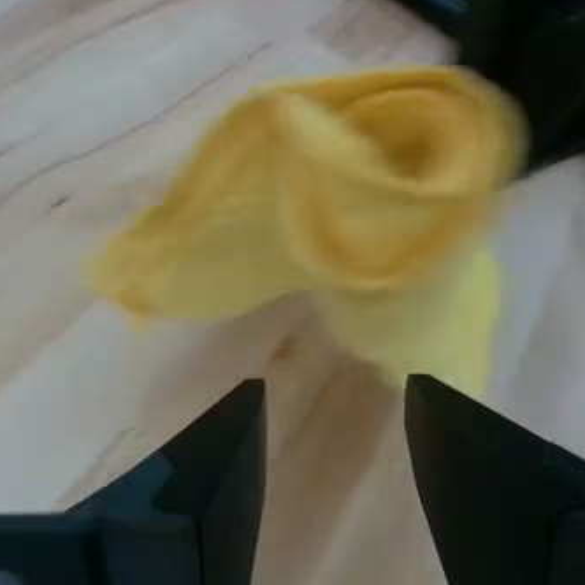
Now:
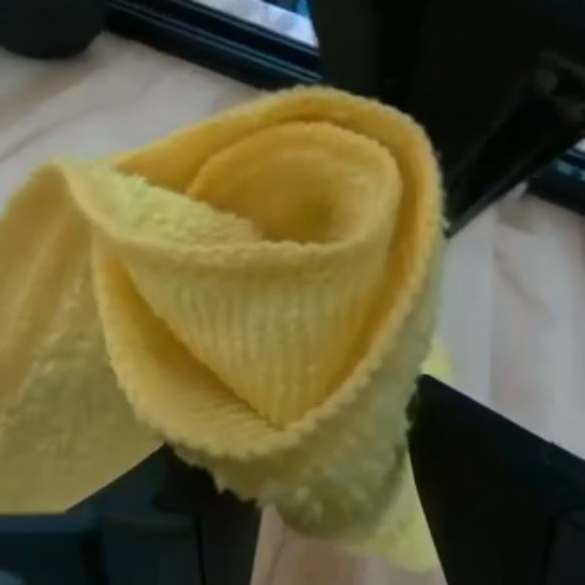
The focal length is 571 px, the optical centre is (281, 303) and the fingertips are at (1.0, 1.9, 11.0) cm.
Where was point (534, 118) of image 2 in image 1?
out of view
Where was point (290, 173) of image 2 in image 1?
[410, 120]
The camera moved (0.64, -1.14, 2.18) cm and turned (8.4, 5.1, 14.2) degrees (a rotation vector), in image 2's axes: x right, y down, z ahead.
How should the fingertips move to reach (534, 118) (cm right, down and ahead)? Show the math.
Match in image 1: out of view, so can't triangulate
Depth by eye ≈ 11.7 cm
Right of the camera = (x − centre x) × depth ÷ focal length = (534 − 281) × 11.7 ÷ 571 = 5.2 cm
Down from the camera = (y − centre y) × depth ÷ focal length = (118 − 303) × 11.7 ÷ 571 = -3.8 cm
Offset = (right, down, depth) − fingertips = (5.2, -3.8, 11.7) − (1.0, 1.9, 11.0) = (4.2, -5.7, 0.7) cm
Would the fingertips close on that exact spot? no
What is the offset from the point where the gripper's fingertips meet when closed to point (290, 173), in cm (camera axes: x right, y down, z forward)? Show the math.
Match in image 1: (410, 120)
Lens distortion: small
Without the rotation = (410, 120) rotated by (-8.4, -5.1, -14.2) degrees = (318, 191)
Parallax in x = 318 − 290 = 28 px
Pixels from centre = 318 − 281 = 37 px
Depth = (focal length × move right − pixels from centre × move ahead) ÷ parallax = (571 × 0.64 − 37 × 2.18) ÷ 28 = (365.44 − 80.66) ÷ 28 = 284.78 ÷ 28 = 10.2 cm
Right of the camera = (x − centre x) × depth ÷ focal length = (290 − 281) × 10.2 ÷ 571 = 0.2 cm
Down from the camera = (y − centre y) × depth ÷ focal length = (173 − 303) × 10.2 ÷ 571 = -2.3 cm
Offset = (right, down, depth) − fingertips = (0.2, -2.3, 10.2) − (1.0, 1.9, 11.0) = (-0.8, -4.2, -0.8) cm
Would the fingertips close on that exact spot? no
